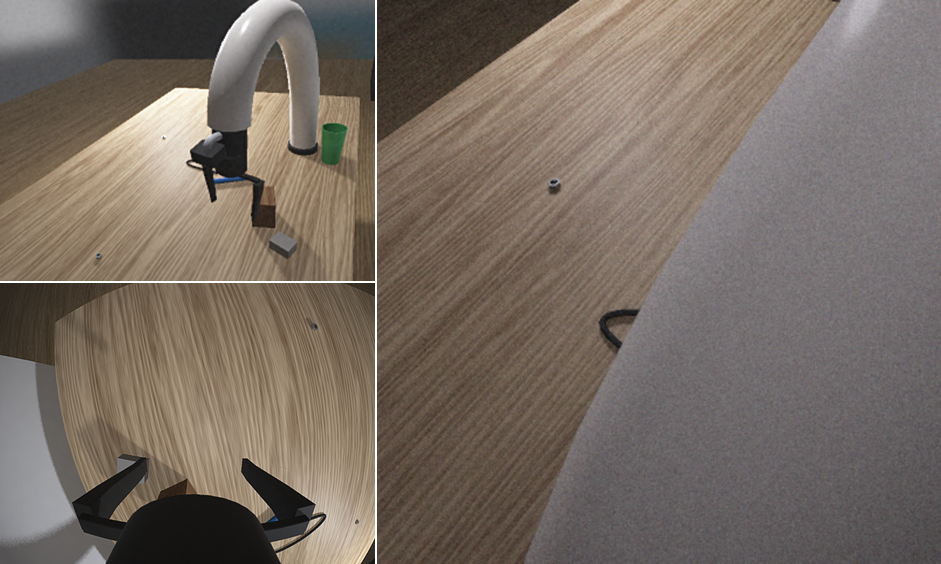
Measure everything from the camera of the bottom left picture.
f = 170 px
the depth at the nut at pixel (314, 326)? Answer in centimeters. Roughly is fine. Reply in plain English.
The z-distance from the camera to the nut at pixel (314, 326) is 20 centimeters.
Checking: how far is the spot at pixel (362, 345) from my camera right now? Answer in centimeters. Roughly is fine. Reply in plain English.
From the lens, the spot at pixel (362, 345) is about 20 centimeters away.
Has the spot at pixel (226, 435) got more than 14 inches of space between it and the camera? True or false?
false
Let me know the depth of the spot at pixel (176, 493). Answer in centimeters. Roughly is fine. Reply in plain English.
The spot at pixel (176, 493) lies at roughly 22 centimeters from the camera.
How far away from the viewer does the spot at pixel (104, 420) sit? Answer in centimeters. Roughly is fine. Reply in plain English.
Looking through the camera, the spot at pixel (104, 420) is about 25 centimeters away.
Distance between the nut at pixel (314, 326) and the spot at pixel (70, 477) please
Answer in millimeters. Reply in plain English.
The distance of the nut at pixel (314, 326) from the spot at pixel (70, 477) is about 737 millimeters.
